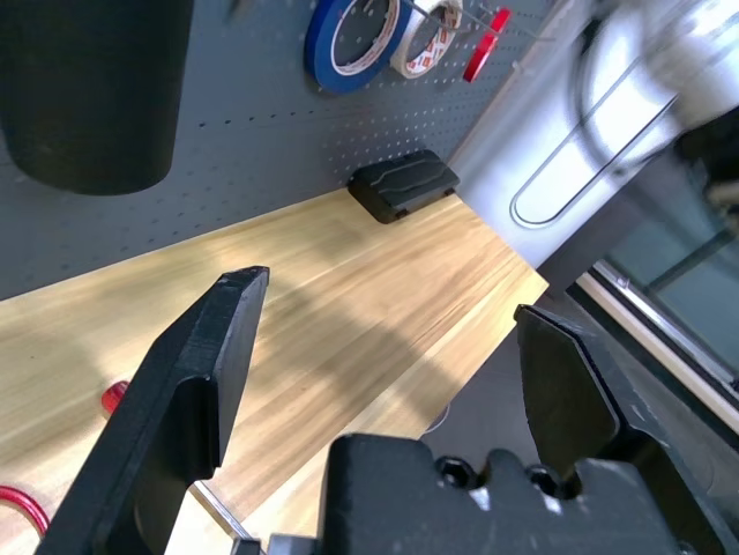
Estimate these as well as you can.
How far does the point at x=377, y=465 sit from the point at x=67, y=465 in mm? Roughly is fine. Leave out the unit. 317
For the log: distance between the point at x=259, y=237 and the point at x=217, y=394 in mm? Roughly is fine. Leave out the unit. 431
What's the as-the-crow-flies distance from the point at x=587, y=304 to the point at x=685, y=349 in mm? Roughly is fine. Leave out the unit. 425
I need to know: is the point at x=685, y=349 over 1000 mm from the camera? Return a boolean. True
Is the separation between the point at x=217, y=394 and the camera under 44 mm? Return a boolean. False
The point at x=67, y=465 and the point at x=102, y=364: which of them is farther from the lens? point at x=102, y=364
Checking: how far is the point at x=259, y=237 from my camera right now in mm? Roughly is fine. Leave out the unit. 494
